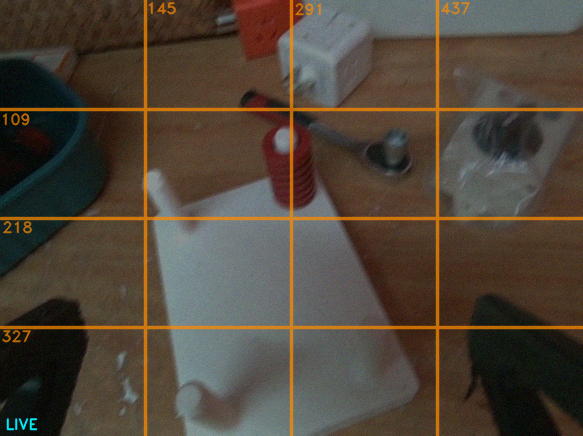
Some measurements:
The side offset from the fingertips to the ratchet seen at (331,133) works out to 40 mm to the right.
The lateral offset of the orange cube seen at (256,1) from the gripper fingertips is 21 mm to the left.
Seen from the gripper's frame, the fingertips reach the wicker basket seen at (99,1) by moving 172 mm to the left, 33 mm up and 361 mm forward.
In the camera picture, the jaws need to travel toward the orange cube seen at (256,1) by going up.
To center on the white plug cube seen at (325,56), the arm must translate right.
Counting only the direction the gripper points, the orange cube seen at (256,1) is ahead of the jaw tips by 329 mm.
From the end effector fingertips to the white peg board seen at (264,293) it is 165 mm.
